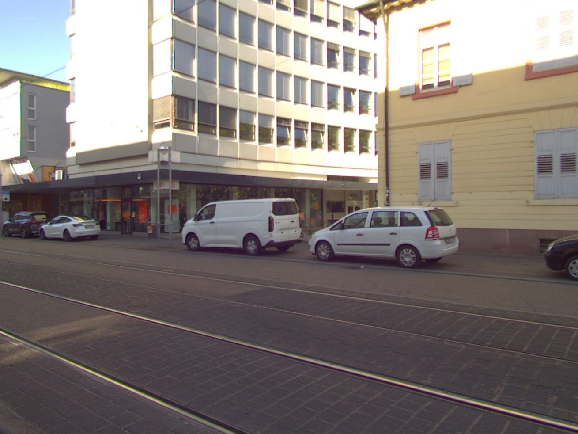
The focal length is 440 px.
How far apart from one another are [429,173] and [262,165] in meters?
16.0

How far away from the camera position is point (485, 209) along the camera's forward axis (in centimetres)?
1497

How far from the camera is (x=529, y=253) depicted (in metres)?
14.2

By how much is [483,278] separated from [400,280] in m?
2.03

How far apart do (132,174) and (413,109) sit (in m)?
17.8

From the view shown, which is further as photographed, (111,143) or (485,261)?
(111,143)

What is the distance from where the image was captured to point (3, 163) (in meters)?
38.7

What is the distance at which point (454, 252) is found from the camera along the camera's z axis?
12221 mm

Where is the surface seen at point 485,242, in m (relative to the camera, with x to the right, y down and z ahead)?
(6.27, 0.78, 14.95)

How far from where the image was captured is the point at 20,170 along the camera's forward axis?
38.4 meters

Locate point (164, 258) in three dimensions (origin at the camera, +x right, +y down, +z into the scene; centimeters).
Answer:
(-442, 142, 1531)

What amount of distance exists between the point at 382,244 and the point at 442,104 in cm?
612

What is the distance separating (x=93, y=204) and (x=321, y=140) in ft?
64.7

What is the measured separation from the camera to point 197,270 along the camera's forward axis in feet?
39.3

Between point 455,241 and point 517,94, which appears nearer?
point 455,241

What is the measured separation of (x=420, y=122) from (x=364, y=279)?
7802 millimetres

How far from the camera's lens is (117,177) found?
80.2 feet

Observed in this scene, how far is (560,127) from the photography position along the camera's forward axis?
542 inches

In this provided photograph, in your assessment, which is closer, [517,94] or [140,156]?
[517,94]

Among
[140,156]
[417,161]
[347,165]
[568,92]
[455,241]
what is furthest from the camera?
[347,165]

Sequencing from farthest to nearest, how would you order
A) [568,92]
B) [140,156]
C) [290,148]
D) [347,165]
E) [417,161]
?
[347,165] > [290,148] > [140,156] > [417,161] > [568,92]

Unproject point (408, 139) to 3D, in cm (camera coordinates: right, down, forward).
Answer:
(427, -274, 1639)

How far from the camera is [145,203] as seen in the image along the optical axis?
3118cm
